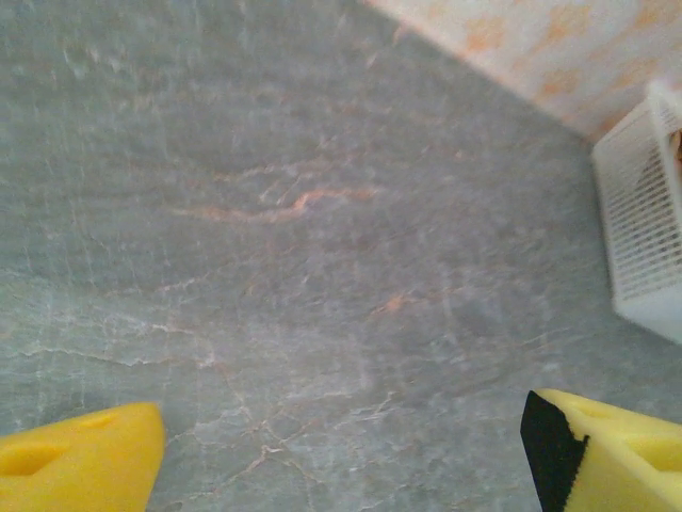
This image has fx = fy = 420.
Of the spot at (x=306, y=256) and the spot at (x=335, y=484), is the latter farther from the camera?
No.

distance from camera to the spot at (x=621, y=129)? Tell me briefly.
Roughly 57.7 centimeters.

For my depth test, please say which of the spot at (x=283, y=433) and the spot at (x=662, y=56) is the farther object. Answer in a sentence.
The spot at (x=662, y=56) is further away.

I need to know: is the spot at (x=431, y=277) nearer the camera than the spot at (x=504, y=69) is?
Yes.

